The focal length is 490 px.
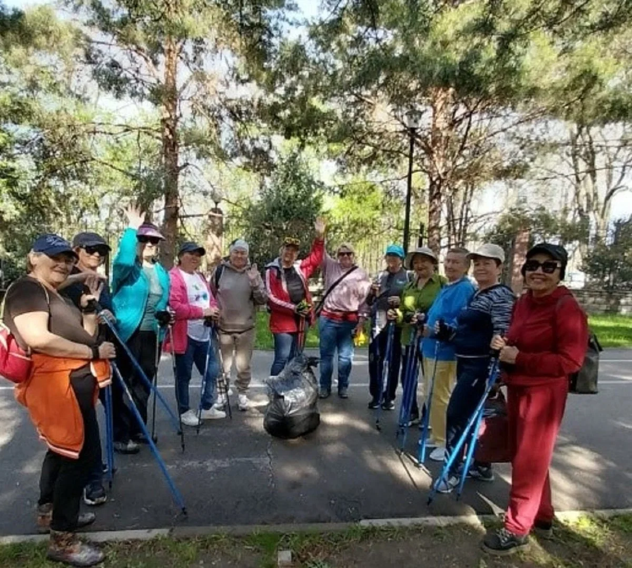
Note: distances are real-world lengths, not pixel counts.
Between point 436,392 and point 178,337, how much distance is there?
224 centimetres

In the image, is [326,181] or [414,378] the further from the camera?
[326,181]

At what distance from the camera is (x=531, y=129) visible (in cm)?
1204

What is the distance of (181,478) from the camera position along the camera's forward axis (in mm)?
3615

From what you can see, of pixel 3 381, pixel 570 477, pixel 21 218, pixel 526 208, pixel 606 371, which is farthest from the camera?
pixel 526 208

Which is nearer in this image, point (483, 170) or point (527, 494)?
point (527, 494)

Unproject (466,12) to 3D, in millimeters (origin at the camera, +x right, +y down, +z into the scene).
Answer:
(1600, -2886, 5238)

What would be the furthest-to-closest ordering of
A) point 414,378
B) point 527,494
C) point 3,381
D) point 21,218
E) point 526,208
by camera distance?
point 526,208 > point 21,218 > point 3,381 > point 414,378 > point 527,494

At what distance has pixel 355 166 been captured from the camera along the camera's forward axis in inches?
500

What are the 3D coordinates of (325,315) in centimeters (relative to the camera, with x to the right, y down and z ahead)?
(11, 34, 538)

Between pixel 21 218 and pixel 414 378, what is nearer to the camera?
pixel 414 378

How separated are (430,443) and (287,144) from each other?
9.52 m

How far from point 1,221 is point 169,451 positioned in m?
11.4

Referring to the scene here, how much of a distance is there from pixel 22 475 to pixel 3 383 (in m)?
3.00

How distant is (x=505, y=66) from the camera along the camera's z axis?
6.75 meters

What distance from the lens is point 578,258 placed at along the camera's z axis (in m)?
17.5

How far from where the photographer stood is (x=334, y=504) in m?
3.30

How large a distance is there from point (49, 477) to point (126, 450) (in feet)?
3.98

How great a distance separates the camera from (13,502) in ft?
10.6

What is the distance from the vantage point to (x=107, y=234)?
13047 mm

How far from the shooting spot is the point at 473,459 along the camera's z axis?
11.3 ft

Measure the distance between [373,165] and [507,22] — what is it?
824cm

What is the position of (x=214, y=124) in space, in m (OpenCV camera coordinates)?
(-2.31, -3.62, 11.17)
